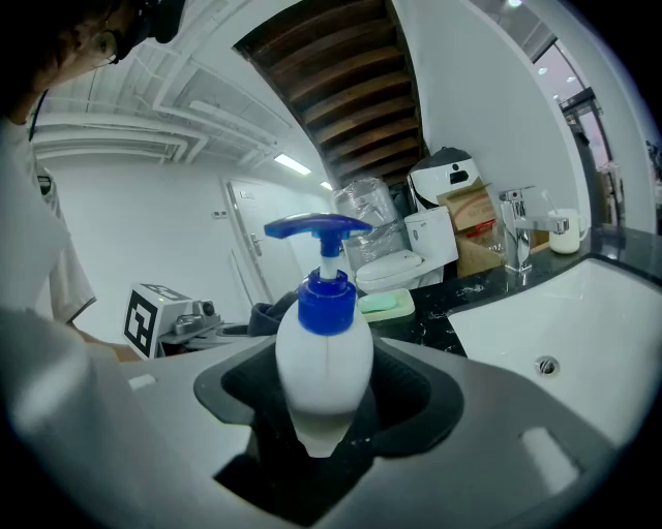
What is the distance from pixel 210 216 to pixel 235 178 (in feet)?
2.69

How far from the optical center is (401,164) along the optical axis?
1824 millimetres

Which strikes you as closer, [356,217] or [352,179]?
[356,217]

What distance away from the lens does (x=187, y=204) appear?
1.32m

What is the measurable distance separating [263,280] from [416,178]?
209.8cm

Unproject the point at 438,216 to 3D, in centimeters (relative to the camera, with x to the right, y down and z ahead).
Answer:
(62.1, -26.0, 76.1)

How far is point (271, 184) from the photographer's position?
272.9 centimetres

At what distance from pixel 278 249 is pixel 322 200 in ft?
9.58

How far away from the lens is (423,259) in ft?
2.82

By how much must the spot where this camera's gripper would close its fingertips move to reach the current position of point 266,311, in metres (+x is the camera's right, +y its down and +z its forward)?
(-0.060, 0.001, 0.053)

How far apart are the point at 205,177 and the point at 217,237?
832 millimetres

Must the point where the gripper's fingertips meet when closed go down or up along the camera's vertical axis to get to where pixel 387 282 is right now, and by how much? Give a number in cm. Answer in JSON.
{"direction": "down", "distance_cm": 6.8}

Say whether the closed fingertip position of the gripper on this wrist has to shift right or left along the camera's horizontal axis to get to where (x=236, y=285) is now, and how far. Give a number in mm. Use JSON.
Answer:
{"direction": "left", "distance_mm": 1086}

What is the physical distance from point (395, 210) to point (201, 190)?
2154mm

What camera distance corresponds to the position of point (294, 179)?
356.1 cm

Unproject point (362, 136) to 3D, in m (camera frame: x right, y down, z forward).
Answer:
(0.398, -1.452, 1.504)

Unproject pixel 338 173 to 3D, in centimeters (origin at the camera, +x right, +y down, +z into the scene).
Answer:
(14.2, -119.6, 192.6)

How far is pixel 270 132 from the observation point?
1.73m

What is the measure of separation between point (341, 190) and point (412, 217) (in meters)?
0.63

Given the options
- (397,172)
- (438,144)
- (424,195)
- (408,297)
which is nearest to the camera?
(408,297)

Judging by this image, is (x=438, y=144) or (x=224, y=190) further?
(x=224, y=190)

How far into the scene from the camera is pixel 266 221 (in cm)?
239.7

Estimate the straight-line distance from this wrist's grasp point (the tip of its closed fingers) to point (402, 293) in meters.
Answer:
0.28

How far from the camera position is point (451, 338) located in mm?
179

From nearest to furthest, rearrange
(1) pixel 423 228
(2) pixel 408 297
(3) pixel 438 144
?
(2) pixel 408 297 < (1) pixel 423 228 < (3) pixel 438 144

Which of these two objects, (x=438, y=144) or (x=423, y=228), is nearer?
(x=423, y=228)

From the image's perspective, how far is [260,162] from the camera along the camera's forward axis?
2195 millimetres
